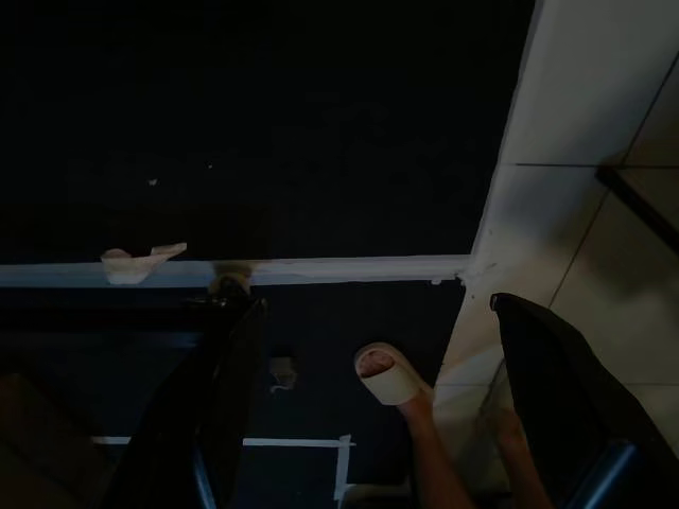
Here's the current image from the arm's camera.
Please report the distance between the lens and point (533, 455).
about 8.8 cm
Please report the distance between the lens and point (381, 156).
about 54.2 cm
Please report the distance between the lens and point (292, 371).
about 79.9 cm
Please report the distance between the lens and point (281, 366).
about 78.9 cm
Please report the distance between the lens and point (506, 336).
about 10.2 cm
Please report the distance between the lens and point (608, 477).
about 6.7 cm
